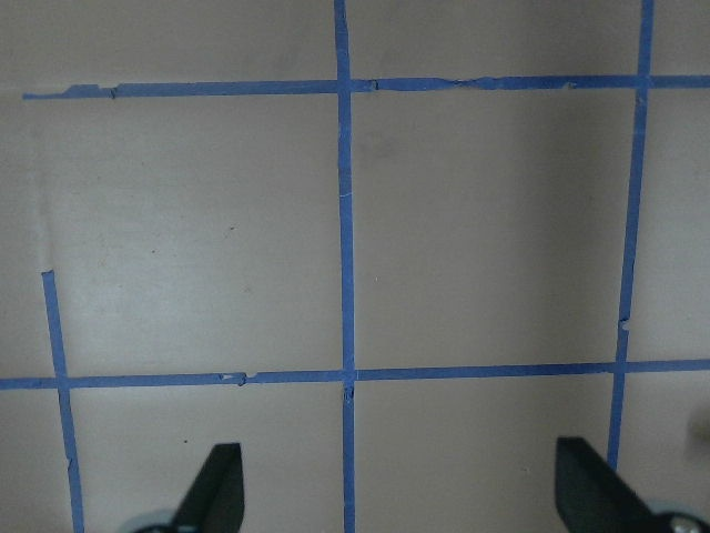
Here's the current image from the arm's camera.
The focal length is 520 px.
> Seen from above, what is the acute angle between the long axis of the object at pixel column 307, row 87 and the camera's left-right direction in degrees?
1 degree.
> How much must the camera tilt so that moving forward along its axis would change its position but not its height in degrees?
79 degrees.
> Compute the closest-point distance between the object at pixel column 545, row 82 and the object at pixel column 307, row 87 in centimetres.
1.2 cm.
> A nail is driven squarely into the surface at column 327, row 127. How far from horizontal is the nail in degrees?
90 degrees.
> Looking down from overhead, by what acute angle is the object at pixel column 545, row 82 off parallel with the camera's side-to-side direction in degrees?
1 degree.
